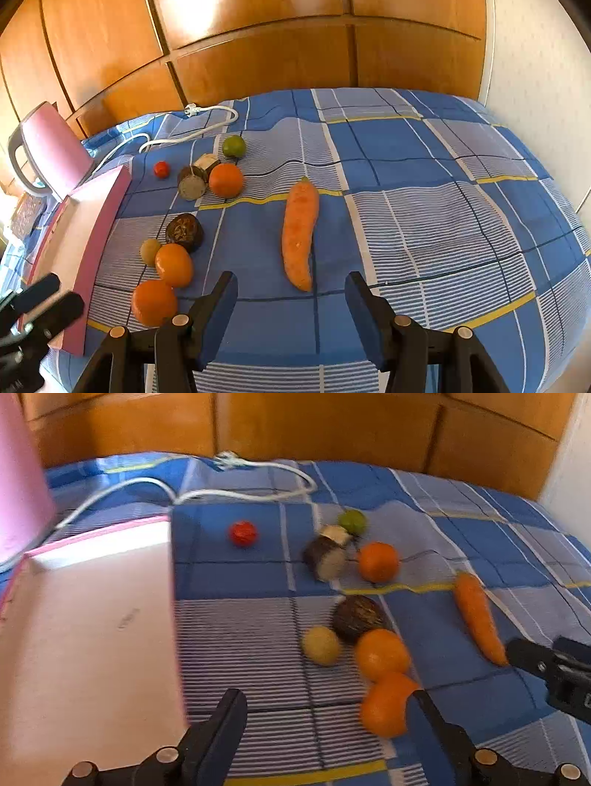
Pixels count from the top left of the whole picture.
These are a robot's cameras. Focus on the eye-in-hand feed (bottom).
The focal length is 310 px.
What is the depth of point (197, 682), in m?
0.19
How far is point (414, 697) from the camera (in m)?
0.10
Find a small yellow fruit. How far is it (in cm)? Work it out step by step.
Pixel: (320, 644)
Endpoints: (307, 631), (337, 661)
Apparent size = sqrt((337 - 307)**2 + (661 - 631)**2) = 42 px
Real size ~ 2.9 cm
Depth = focal length * real size / apparent size = 310 * 2.9 / 42 = 21.4 cm
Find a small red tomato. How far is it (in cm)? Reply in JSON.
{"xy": [244, 532], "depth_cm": 29.4}
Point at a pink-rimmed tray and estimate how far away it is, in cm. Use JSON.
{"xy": [71, 643], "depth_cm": 18.7}
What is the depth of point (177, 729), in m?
0.16
